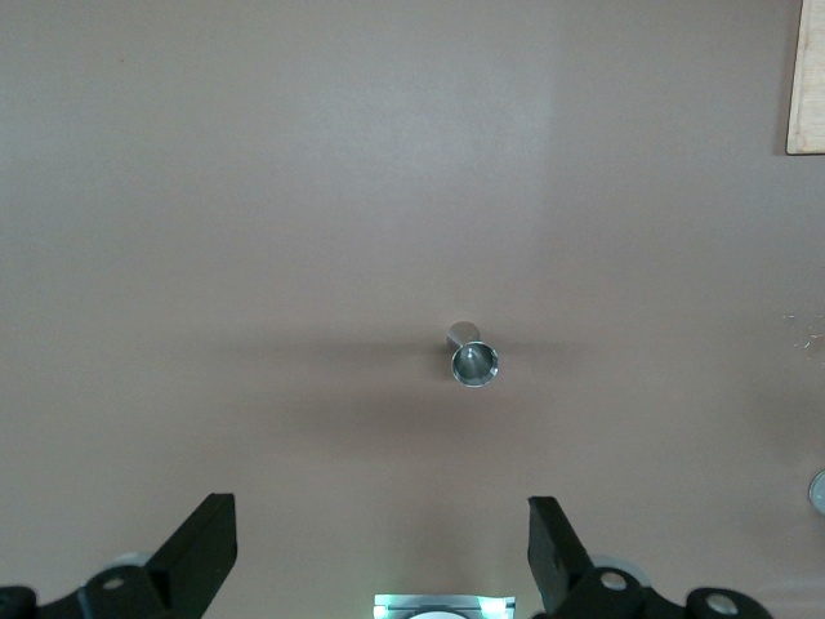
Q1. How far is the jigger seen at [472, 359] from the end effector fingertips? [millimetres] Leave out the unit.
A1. 360

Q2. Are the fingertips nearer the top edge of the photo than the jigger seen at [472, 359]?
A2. no

